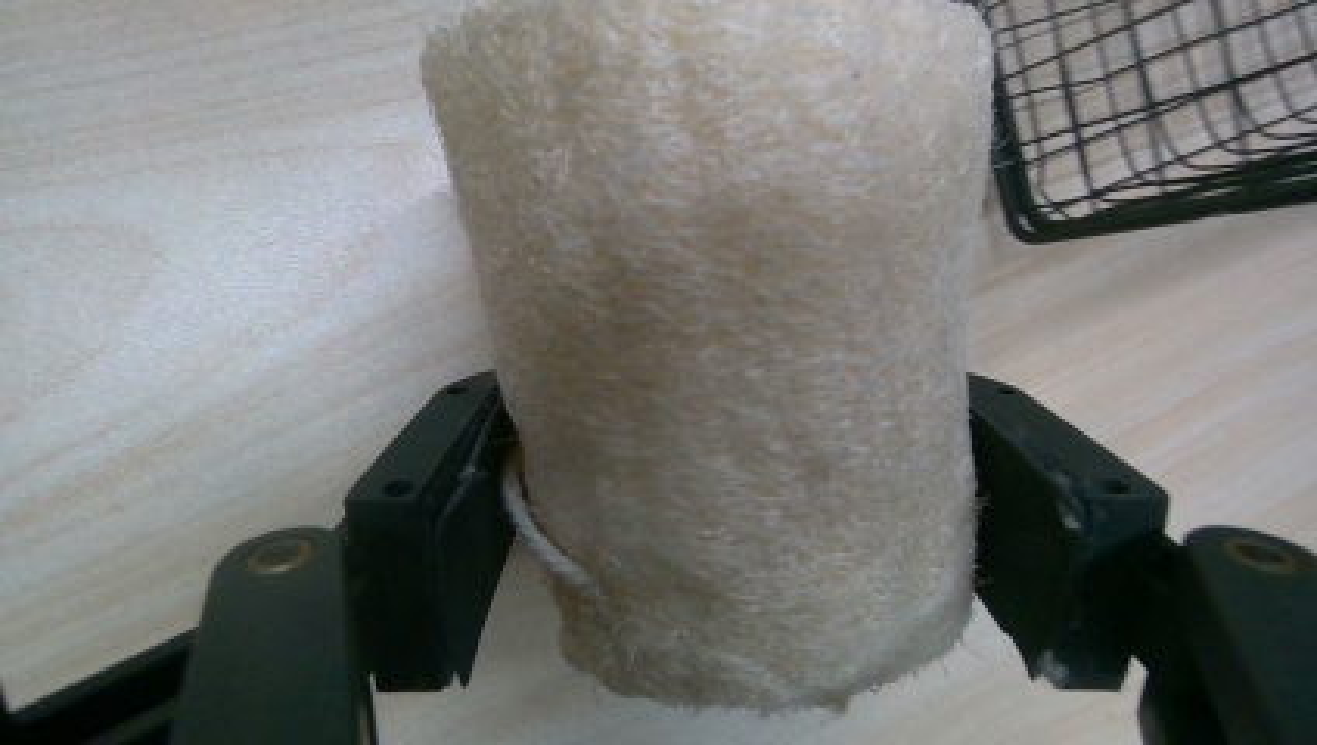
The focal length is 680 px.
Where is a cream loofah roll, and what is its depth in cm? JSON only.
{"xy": [719, 150], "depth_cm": 5.5}
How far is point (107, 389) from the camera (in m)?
0.107
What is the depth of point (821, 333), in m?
0.061
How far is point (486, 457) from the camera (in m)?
0.081
